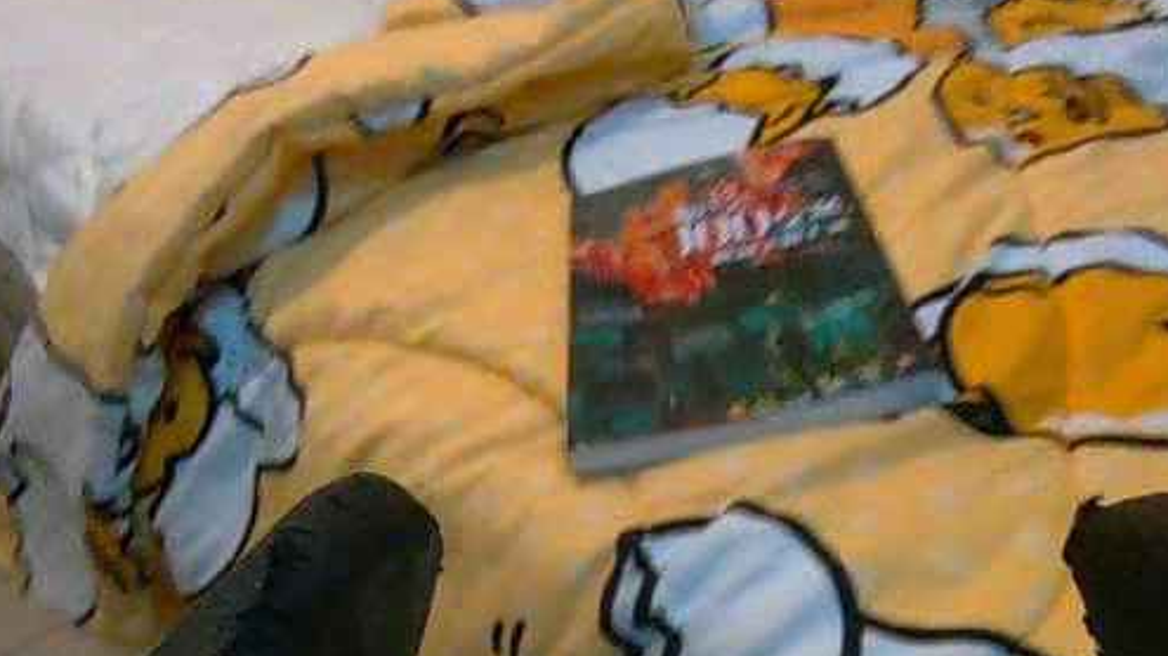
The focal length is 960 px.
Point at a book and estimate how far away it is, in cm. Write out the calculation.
Location: (723, 300)
Opposite edges: (573, 335), (891, 267)
Apparent span = √((891 − 573)² + (335 − 267)²) = 325 px
Actual span ≈ 13.4 cm
Depth = focal length × actual span / apparent span = 960 × 13.4 / 325 = 39.6 cm
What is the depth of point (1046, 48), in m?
0.583
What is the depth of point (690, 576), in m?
0.307
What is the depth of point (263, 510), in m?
0.437
